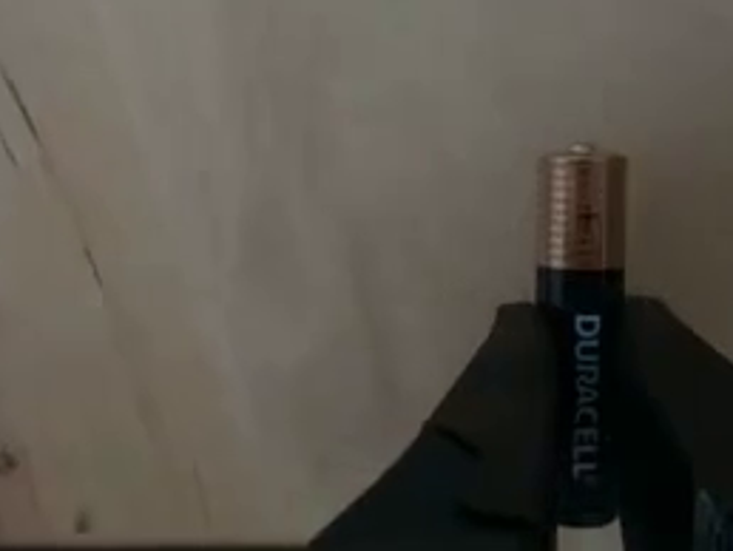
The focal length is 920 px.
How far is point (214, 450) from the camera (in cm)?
12.9
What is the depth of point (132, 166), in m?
0.129
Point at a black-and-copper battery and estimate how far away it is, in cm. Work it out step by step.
Pixel: (583, 171)
Edges: (574, 524), (583, 146)
Size in the image = √((583 - 574)² + (524 - 146)²) = 378 px
Real size ≈ 4.1 cm
Depth = focal length · real size / size in the image = 920 · 4.1 / 378 = 10.0 cm
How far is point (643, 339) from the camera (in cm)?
9.2
